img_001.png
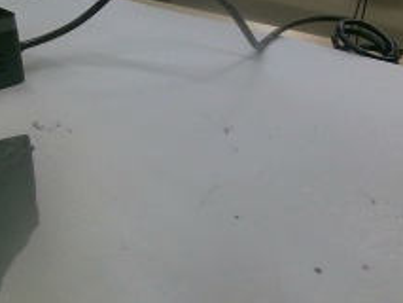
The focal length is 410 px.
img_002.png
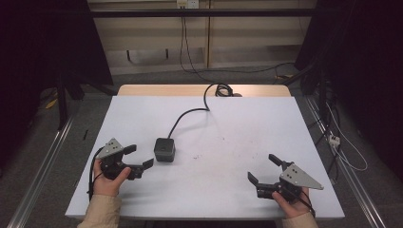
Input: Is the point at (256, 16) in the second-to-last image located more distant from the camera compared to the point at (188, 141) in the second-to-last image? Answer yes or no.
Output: Yes
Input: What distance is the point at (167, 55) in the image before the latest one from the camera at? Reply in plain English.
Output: Roughly 399 millimetres from the viewpoint.
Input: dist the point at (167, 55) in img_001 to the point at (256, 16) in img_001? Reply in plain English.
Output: 1367 millimetres
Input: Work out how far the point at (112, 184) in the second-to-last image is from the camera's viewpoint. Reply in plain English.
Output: It's about 229 millimetres away.
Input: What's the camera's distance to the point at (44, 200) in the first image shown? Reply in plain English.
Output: I'd estimate 216 millimetres.
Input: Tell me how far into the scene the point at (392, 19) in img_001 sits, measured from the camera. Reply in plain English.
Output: That's 1403 millimetres.
